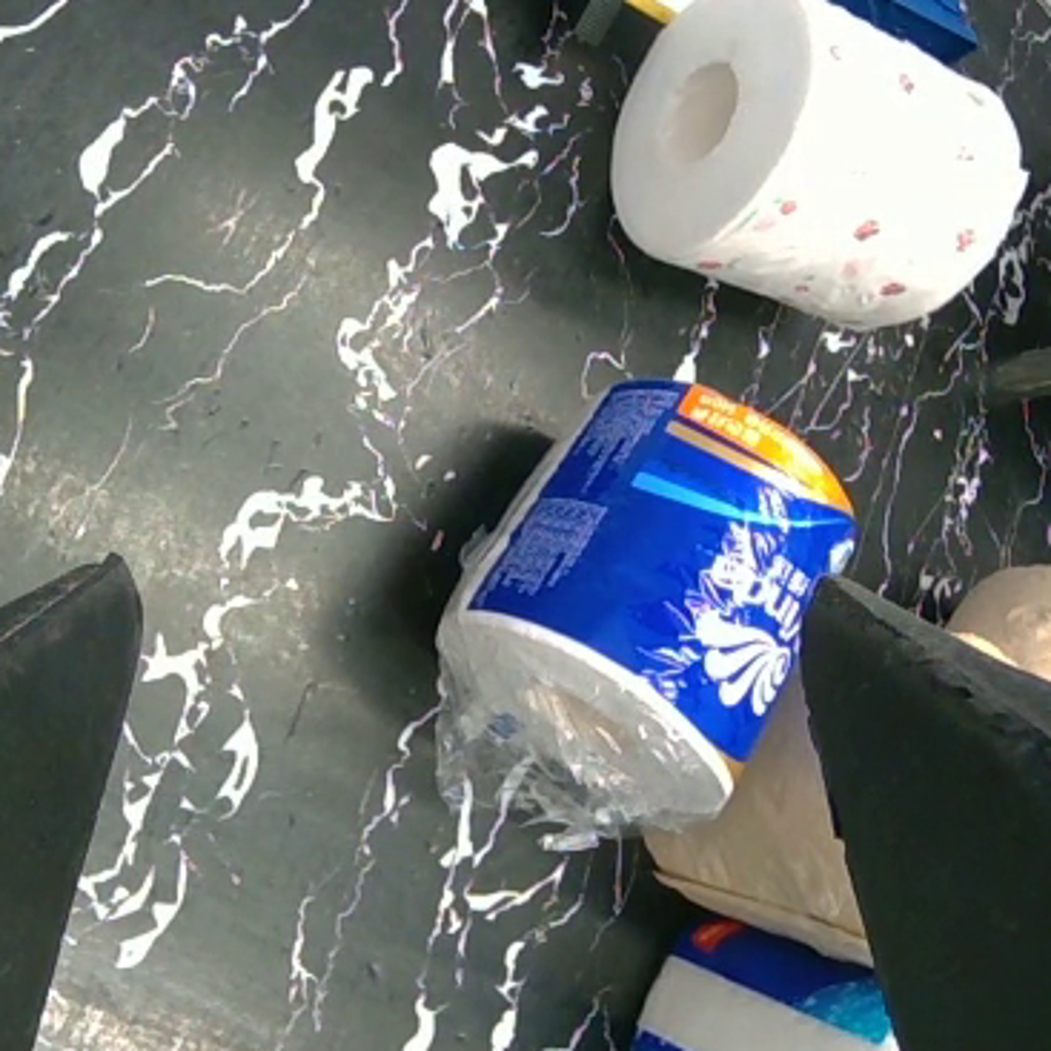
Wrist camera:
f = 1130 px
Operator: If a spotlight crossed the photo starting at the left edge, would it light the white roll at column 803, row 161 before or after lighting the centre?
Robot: After
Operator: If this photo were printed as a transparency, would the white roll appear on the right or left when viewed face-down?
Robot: Left
